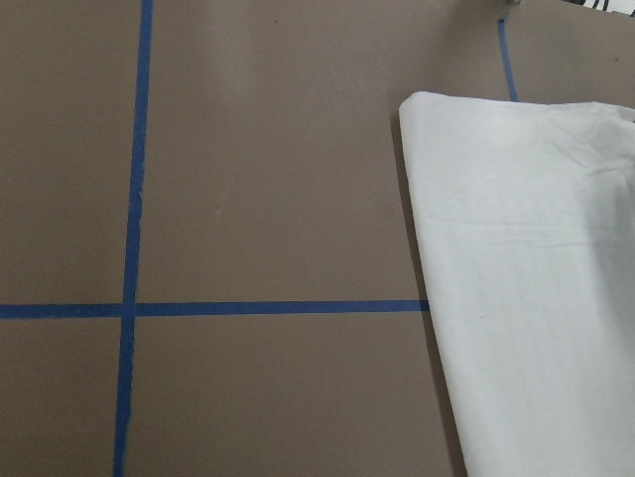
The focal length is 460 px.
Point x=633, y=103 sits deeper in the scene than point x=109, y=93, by 20.9cm.
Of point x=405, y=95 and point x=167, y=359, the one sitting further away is point x=405, y=95.
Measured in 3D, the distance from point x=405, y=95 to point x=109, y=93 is 28.3cm.
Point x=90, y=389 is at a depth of 32.1cm.
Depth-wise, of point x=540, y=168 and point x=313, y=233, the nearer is point x=313, y=233.
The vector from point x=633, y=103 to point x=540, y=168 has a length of 21.4cm.
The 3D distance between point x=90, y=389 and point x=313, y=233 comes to 20.7cm.
